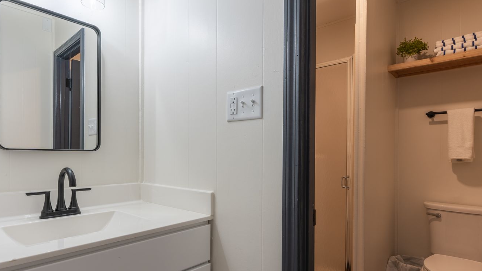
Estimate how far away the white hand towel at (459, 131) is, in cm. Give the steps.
Edge pixels: (462, 108), (462, 161)
Physical span ≈ 38.5 cm
Span in the image = 161 - 108 = 53 px
Focal length ≈ 290 px
Distance = focal length × physical span / span in the image = 290 × 38.5 / 53 = 210.7 cm
